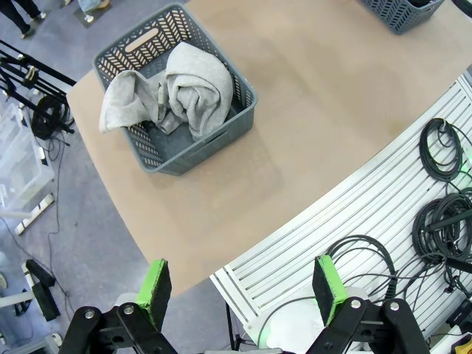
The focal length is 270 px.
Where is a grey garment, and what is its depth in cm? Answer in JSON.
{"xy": [199, 79], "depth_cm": 41.7}
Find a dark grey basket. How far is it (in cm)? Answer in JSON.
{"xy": [399, 14], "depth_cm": 46.2}
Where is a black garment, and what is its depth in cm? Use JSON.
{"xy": [33, 12], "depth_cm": 172.2}
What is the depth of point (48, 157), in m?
1.583
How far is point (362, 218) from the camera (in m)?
0.624
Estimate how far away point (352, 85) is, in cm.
52.5
